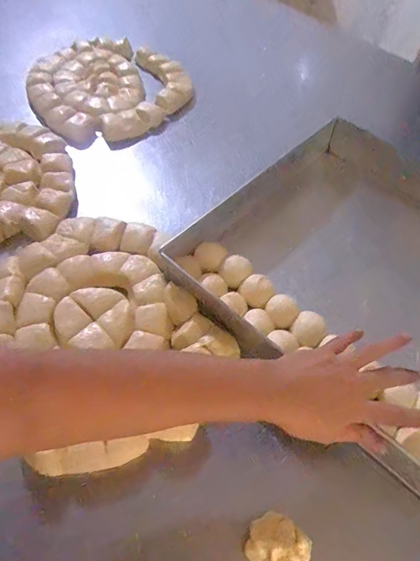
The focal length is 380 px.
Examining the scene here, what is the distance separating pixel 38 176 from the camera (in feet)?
1.87

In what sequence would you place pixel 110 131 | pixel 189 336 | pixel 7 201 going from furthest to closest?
pixel 110 131 → pixel 7 201 → pixel 189 336

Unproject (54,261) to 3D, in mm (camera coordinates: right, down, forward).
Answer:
(-196, -24, 482)

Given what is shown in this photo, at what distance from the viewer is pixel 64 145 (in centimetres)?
63.4

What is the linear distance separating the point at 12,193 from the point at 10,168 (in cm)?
6.2

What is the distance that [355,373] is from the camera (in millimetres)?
360

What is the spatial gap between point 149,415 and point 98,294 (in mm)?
196

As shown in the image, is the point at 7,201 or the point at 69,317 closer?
the point at 69,317

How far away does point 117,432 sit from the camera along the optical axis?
30.3 centimetres

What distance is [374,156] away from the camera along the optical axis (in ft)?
1.85

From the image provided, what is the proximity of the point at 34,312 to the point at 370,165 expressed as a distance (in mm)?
505

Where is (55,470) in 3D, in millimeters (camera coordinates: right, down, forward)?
(-147, 180, 362)

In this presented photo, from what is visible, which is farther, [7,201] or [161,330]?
[7,201]

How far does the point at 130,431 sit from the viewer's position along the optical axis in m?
0.31

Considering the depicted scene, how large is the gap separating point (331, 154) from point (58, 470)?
51.6 cm

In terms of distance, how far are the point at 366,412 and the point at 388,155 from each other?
1.298 feet

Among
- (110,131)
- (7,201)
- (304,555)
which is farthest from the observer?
(110,131)

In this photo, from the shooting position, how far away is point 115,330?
0.43 meters

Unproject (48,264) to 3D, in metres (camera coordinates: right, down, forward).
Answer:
(-0.203, -0.021, 0.480)

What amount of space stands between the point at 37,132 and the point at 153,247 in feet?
0.99

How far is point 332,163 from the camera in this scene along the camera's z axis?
1.819 ft

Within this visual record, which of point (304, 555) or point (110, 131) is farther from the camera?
point (110, 131)

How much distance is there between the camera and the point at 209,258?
0.51 metres
